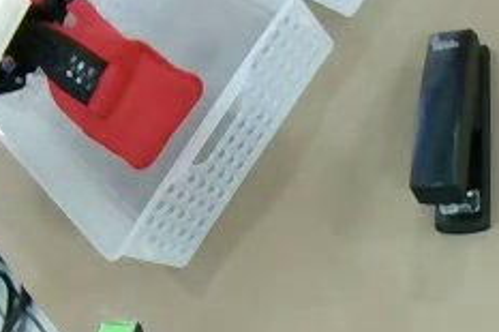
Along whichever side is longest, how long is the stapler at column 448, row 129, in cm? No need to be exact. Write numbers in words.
Twelve centimetres
